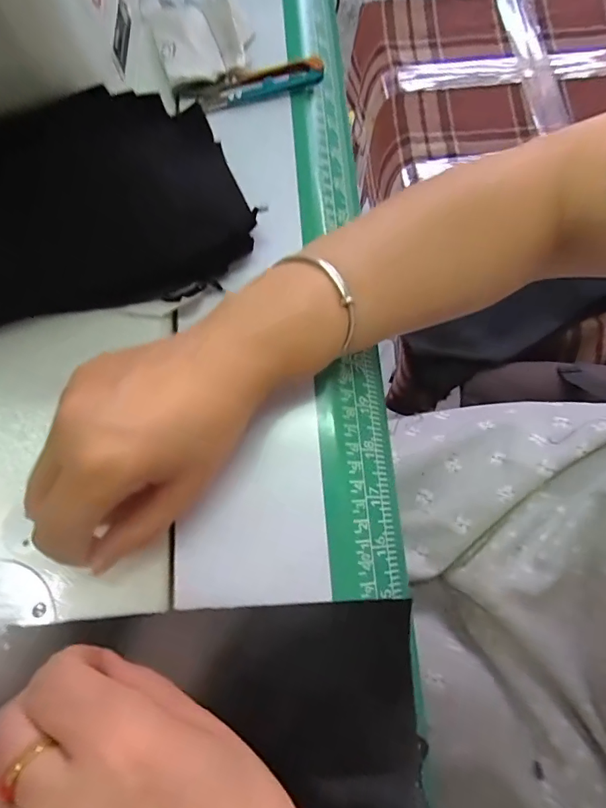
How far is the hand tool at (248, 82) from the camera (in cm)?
29.4
